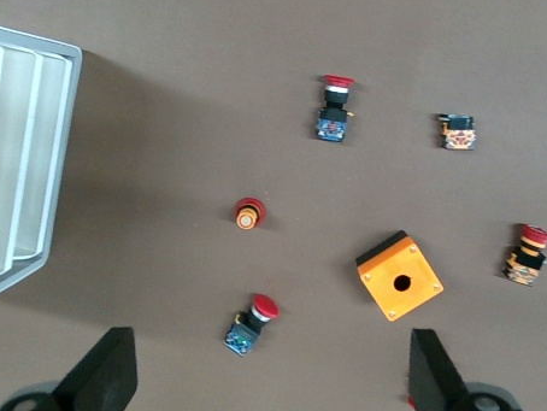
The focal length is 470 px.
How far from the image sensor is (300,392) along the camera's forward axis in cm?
67.1

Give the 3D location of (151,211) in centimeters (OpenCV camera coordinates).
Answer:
(-15.8, 0.7, 62.5)

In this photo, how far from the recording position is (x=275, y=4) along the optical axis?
21.99 inches

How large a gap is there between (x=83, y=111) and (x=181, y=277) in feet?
0.812

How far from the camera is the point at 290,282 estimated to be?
2.084 feet

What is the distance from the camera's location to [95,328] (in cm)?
66.7

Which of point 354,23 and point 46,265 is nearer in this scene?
point 354,23

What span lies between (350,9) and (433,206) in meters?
0.273

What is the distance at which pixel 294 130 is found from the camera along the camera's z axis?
0.590m

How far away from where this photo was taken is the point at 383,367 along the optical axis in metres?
0.655

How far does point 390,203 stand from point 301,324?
0.679 feet

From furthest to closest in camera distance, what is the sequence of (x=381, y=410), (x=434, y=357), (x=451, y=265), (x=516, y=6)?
(x=381, y=410) → (x=451, y=265) → (x=516, y=6) → (x=434, y=357)

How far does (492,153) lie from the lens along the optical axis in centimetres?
58.1

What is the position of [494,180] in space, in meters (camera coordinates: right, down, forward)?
(0.290, -0.033, 0.588)

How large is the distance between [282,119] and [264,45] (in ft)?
0.308

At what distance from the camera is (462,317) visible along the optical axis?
63.2cm

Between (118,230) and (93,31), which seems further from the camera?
(118,230)

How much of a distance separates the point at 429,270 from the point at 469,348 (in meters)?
0.172

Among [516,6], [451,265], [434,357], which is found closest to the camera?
[434,357]

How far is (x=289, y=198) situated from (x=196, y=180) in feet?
0.400

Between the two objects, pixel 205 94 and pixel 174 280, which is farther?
pixel 174 280

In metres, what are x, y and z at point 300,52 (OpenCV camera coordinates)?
(0.034, -0.190, 0.569)

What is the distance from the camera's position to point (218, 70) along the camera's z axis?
58.0 centimetres
